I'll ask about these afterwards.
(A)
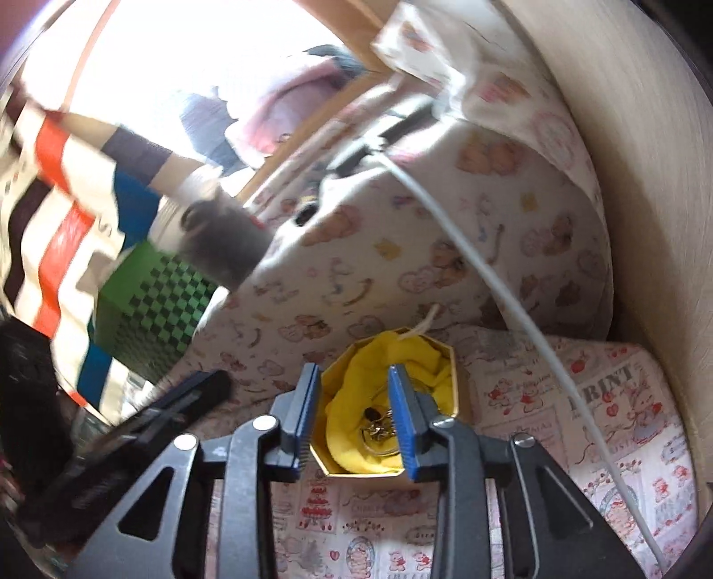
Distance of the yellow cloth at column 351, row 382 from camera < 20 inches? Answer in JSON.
{"estimate": true}

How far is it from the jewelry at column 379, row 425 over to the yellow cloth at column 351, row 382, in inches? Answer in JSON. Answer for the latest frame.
{"estimate_in": 1.7}

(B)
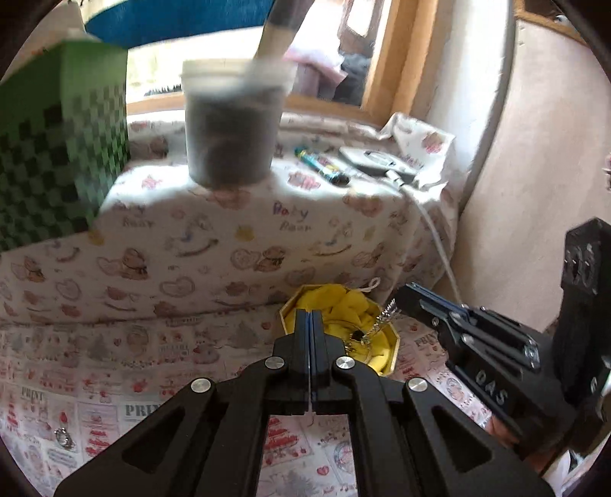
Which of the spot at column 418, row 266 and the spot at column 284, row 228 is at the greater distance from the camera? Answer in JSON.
{"estimate": "spot at column 418, row 266"}

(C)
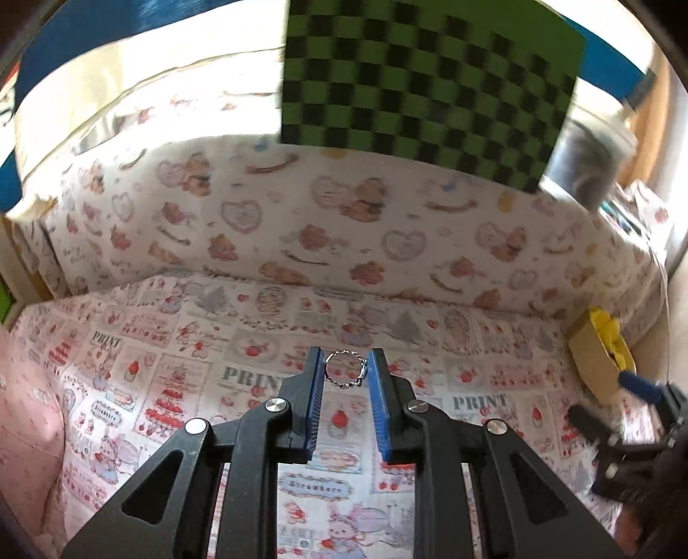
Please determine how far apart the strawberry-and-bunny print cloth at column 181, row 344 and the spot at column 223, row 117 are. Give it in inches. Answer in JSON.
{"estimate_in": 7.9}

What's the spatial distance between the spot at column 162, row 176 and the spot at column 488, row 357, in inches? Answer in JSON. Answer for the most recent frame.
{"estimate_in": 12.7}

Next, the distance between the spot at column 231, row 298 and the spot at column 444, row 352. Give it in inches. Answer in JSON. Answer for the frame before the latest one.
{"estimate_in": 11.5}

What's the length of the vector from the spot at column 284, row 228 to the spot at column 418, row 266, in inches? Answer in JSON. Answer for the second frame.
{"estimate_in": 10.0}

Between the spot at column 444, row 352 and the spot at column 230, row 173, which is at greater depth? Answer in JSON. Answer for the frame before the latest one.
{"estimate": "spot at column 444, row 352"}

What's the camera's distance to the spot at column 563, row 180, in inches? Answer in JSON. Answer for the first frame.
{"estimate_in": 5.2}

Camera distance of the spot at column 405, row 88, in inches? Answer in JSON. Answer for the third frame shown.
{"estimate_in": 4.1}

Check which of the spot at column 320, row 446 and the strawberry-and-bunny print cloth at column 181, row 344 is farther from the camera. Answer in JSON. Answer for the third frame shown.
{"estimate": "strawberry-and-bunny print cloth at column 181, row 344"}

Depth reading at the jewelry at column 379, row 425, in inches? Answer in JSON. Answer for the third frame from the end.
{"estimate_in": 7.3}

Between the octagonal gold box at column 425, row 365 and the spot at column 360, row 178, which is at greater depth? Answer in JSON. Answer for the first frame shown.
{"estimate": "octagonal gold box at column 425, row 365"}

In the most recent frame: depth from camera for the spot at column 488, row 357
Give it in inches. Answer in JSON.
{"estimate_in": 8.3}

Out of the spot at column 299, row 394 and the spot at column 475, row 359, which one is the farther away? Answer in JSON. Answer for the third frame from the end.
{"estimate": "spot at column 475, row 359"}

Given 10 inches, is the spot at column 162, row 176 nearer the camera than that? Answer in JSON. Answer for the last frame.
{"estimate": true}

